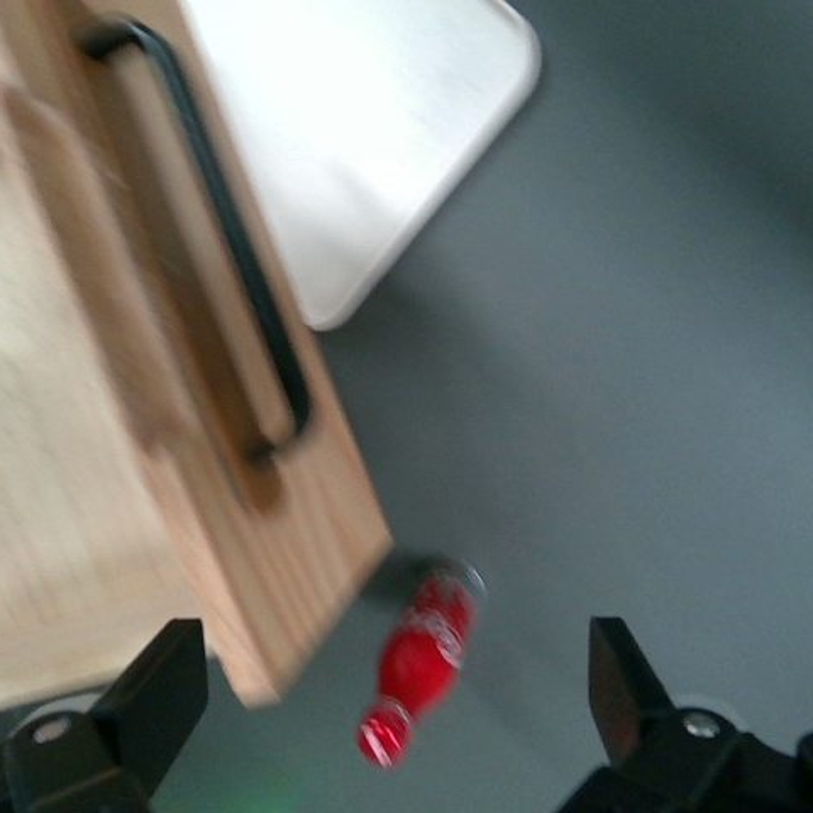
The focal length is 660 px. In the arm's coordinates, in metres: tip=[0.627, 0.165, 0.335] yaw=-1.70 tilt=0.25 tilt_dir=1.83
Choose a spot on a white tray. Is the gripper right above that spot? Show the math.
White tray: pixel (365, 105)
Going straight down, the gripper lands at: (527, 375)
Gap right in the picture ≈ -0.119 m
Gap up in the picture ≈ 0.197 m
Picture right, in the arm's axes = (cos(yaw), sin(yaw)) = (cos(-1.70), sin(-1.70)) = (-0.129, -0.992)
Picture up, in the arm's axes = (-sin(yaw), cos(yaw)) = (0.992, -0.129)
Move = gap right × picture right + gap up × picture up = -0.119 × (-0.129, -0.992) + 0.197 × (0.992, -0.129) = (0.211, 0.093) m
Goal = tip + move = (0.627, 0.165) + (0.211, 0.093) = (0.838, 0.258) m
Length of the move = √(0.211² + 0.093²) = 0.231 m
Lined up (within 0.02 m)? 0.231 ≥ 0.02, so no
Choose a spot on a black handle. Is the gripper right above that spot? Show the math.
Black handle: pixel (102, 38)
Going straight down, the gripper lands at: (527, 375)
Gap right in the picture ≈ -0.132 m
Gap up in the picture ≈ 0.168 m
Picture right, in the arm's axes = (cos(yaw), sin(yaw)) = (cos(-1.70), sin(-1.70)) = (-0.129, -0.992)
Picture up, in the arm's axes = (-sin(yaw), cos(yaw)) = (0.992, -0.129)
Move = gap right × picture right + gap up × picture up = -0.132 × (-0.129, -0.992) + 0.168 × (0.992, -0.129) = (0.184, 0.109) m
Goal = tip + move = (0.627, 0.165) + (0.184, 0.109) = (0.811, 0.274) m
Length of the move = √(0.184² + 0.109²) = 0.214 m
Lined up (within 0.02 m)? 0.214 ≥ 0.02, so no
